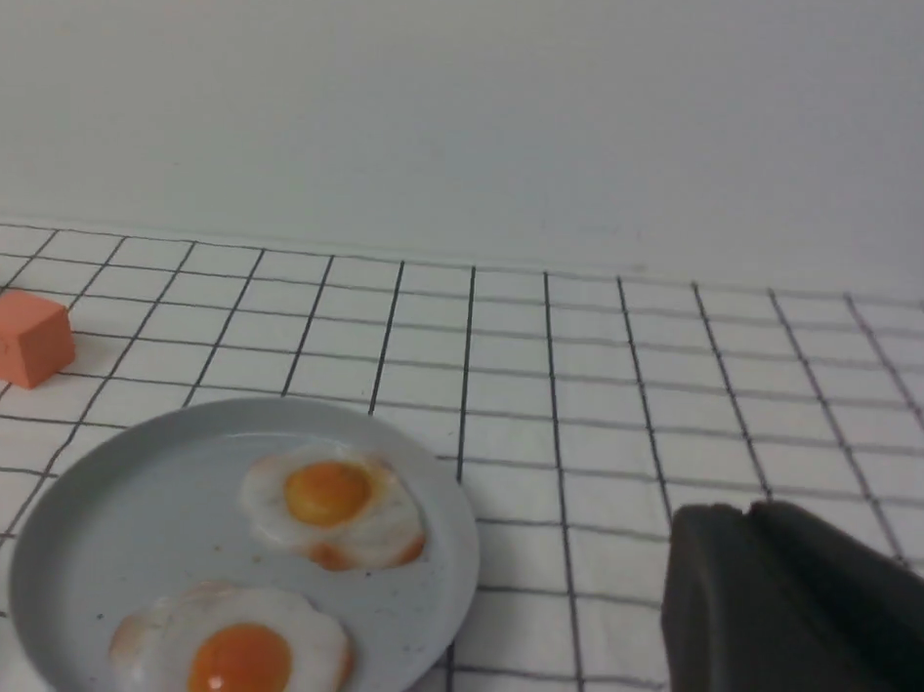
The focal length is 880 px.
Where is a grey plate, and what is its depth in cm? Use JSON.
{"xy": [135, 532], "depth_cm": 38.8}
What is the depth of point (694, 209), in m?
0.563
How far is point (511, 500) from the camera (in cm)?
41.0
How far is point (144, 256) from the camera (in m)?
0.597
